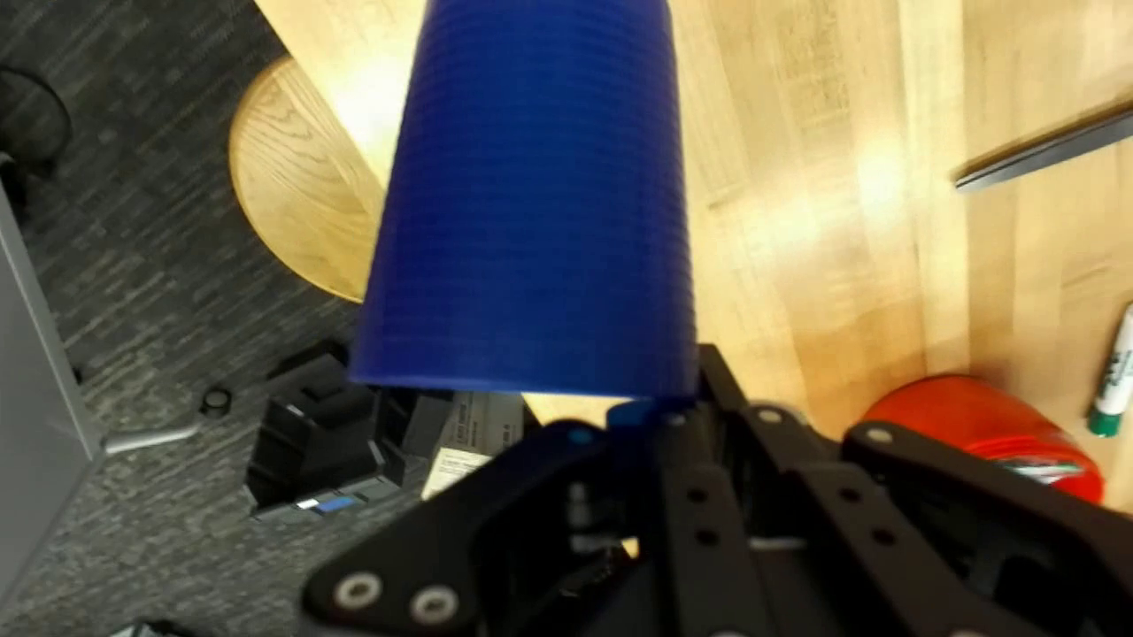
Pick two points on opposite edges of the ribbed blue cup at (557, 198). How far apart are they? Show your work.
Physical size: about 6.4 cm
Opposite edges: (387, 198), (683, 198)
Size in pixels = 683 - 387 = 296 px
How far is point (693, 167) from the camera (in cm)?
33.9
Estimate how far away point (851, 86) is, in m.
0.312
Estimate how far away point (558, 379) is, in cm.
11.5
